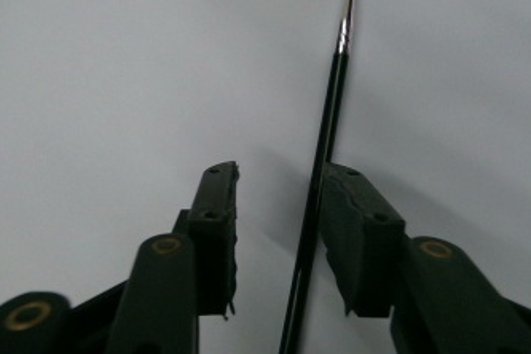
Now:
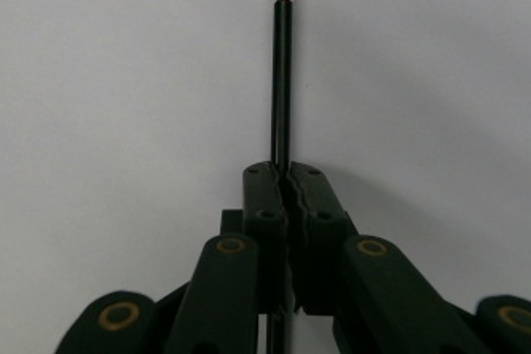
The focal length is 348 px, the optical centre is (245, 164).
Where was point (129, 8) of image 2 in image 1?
[177, 60]
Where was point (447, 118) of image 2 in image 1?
[446, 147]
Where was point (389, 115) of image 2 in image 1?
[395, 145]
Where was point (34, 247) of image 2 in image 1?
[85, 258]
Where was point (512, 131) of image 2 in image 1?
[505, 158]
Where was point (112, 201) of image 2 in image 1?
[154, 218]
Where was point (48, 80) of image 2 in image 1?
[108, 117]
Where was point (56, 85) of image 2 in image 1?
[114, 121]
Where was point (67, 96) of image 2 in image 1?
[122, 130]
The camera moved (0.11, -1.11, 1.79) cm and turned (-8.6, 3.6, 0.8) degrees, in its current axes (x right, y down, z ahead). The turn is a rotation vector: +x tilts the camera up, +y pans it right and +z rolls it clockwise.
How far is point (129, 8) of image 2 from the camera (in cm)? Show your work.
Same point in image 1: (177, 60)
Lens distortion: small
Corrected for the turn = (177, 60) rotated by (8.6, -3.6, -0.8) degrees = (147, -1)
Parallax in x = 147 - 129 = 18 px
Pixels from centre = 147 - 245 = -98 px
Depth = (focal length * move right - pixels from centre * move ahead) / parallax = (348 * 0.11 - (-98) * 1.79) / 18 = (38.28 - (-175.42)) / 18 = 213.7 / 18 = 11.9 cm
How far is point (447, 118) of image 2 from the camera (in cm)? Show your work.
Same point in image 1: (446, 147)
Lens distortion: small
Corrected for the turn = (446, 147) rotated by (8.6, -3.6, -0.8) degrees = (421, 93)
Parallax in x = 421 - 447 = -26 px
Pixels from centre = 421 - 245 = 176 px
Depth = (focal length * move right - pixels from centre * move ahead) / parallax = (348 * 0.11 - 176 * 1.79) / (-26) = (38.28 - 315.04) / (-26) = -276.76 / (-26) = 10.6 cm
